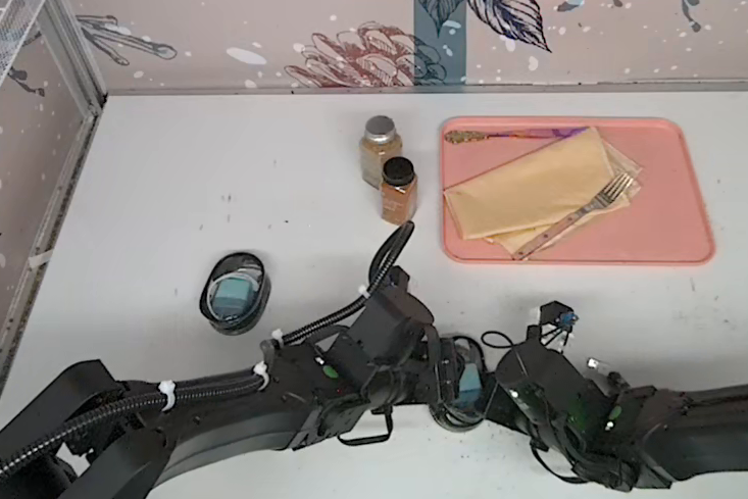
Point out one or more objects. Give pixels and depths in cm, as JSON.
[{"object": "teal charger plug", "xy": [232, 297], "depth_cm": 95.7}, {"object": "clear pouch black zipper", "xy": [235, 292], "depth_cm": 96.2}, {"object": "pink handled spoon", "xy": [464, 137], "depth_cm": 116.2}, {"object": "yellow folded napkin", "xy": [519, 189], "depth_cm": 109.2}, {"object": "pink handled fork", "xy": [615, 189], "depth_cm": 107.6}, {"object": "shichimi spice jar", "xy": [382, 143], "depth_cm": 103.8}]
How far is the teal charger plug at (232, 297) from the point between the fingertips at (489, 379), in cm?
34.2
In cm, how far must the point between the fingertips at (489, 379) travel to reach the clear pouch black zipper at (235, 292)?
34.2
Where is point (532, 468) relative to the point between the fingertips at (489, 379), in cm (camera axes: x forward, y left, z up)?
-6.1, -4.2, -8.4
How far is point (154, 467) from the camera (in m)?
0.444
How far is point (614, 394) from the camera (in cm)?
71.8
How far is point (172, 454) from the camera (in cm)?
47.2
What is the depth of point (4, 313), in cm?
101.9
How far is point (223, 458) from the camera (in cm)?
56.4
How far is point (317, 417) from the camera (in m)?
0.619
